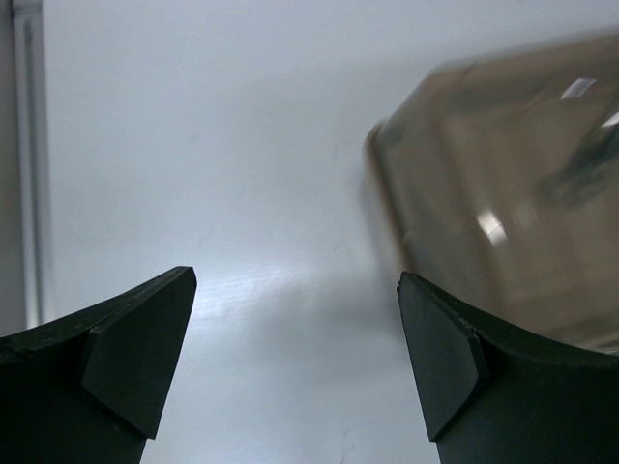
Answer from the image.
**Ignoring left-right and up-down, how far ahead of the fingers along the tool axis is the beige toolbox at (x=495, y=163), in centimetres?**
24.3cm

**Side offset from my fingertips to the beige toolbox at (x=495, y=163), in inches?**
right: 8.2in

